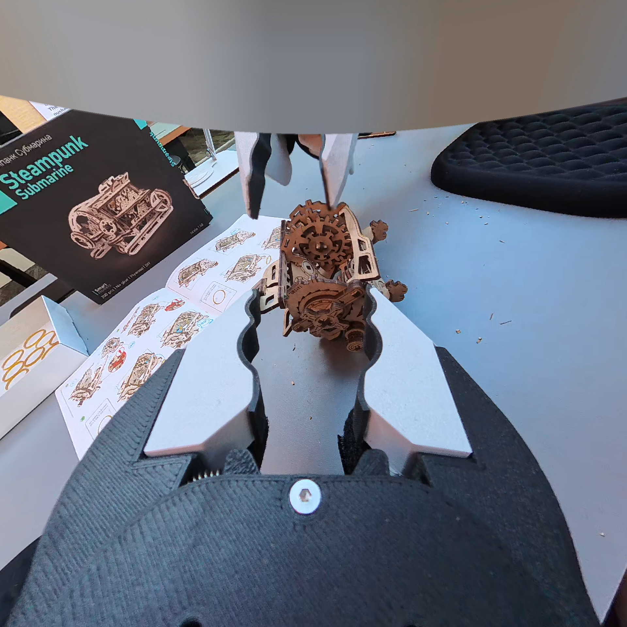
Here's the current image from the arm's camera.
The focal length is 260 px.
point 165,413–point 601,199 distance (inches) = 11.0
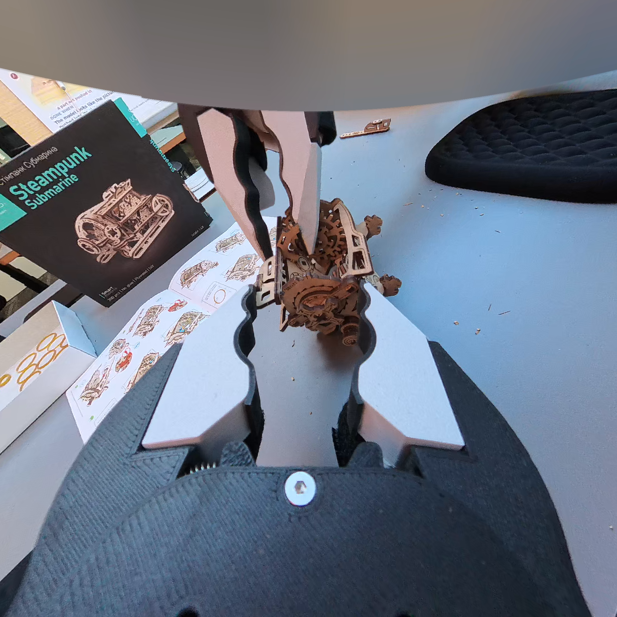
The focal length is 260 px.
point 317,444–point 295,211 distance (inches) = 5.6
